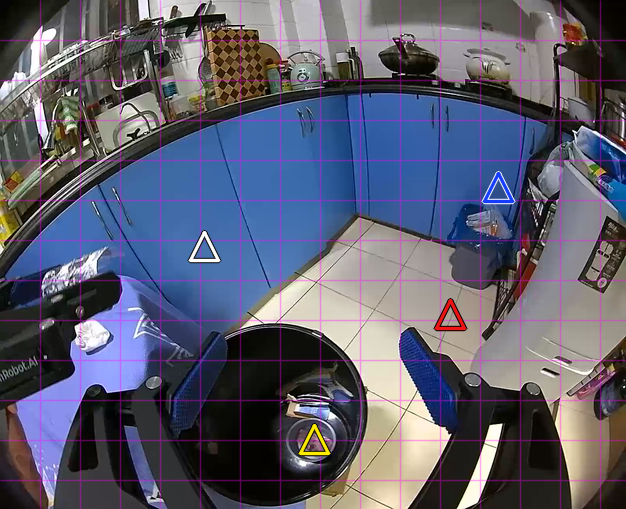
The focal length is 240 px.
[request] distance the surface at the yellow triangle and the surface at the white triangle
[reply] 601 mm
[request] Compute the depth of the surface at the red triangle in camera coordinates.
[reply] 817 mm
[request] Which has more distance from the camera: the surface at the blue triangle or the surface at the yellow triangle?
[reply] the surface at the blue triangle
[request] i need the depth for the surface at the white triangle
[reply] 686 mm
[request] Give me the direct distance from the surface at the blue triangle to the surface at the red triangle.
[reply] 573 mm
